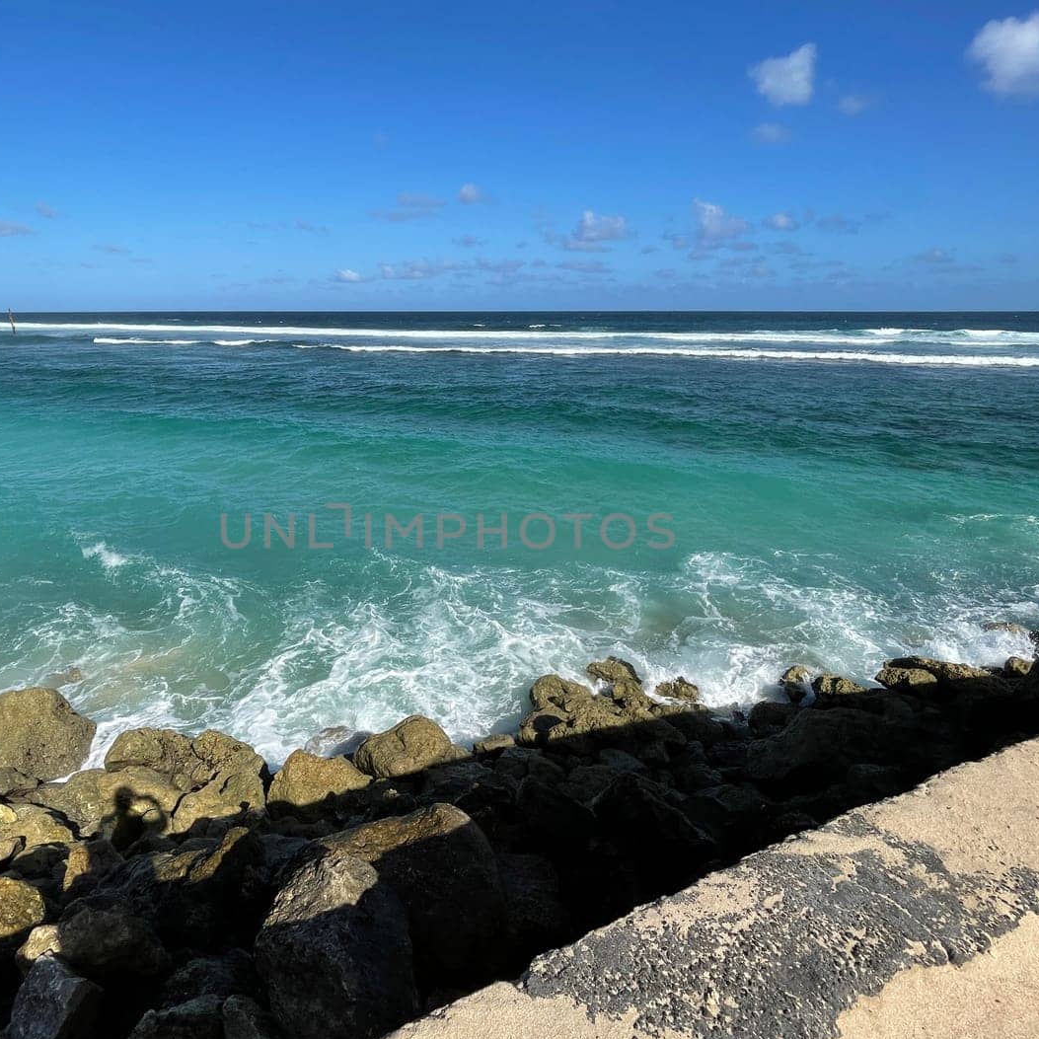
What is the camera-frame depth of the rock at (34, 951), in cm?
401.6
